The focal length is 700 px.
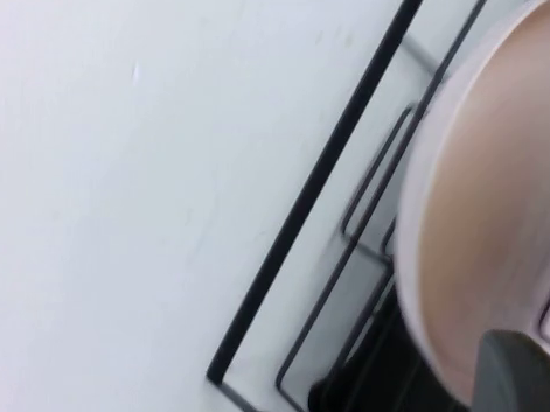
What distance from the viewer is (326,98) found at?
35.3cm

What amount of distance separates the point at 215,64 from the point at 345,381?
0.713 feet

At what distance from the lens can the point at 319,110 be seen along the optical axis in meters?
0.353

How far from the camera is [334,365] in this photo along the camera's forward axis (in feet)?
1.387

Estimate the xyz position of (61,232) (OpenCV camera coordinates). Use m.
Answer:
(-0.086, 0.011, 0.286)

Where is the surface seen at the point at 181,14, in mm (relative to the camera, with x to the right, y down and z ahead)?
(-38, -78, 290)

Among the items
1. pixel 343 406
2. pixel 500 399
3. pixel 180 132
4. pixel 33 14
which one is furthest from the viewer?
pixel 343 406

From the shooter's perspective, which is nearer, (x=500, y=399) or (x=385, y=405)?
(x=500, y=399)

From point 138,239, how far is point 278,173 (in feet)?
0.259

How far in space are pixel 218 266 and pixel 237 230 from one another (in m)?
0.020

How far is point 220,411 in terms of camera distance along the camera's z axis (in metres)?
0.374

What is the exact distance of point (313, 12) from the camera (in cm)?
33.1

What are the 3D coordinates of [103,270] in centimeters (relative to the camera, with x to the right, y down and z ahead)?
(-7.3, 2.8, 30.3)

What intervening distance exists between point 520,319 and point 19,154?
22.2 cm

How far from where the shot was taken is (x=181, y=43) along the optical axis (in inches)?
11.58

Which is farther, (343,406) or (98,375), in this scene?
(343,406)

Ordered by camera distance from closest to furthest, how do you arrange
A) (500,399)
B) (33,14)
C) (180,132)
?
(500,399) < (33,14) < (180,132)

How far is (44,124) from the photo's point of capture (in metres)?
0.269

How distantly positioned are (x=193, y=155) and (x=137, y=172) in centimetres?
2.8

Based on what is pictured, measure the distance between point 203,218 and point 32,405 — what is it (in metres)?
0.108

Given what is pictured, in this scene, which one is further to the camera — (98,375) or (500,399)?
(98,375)

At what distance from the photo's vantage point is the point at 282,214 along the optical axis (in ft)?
1.177

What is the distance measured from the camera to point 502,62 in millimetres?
278
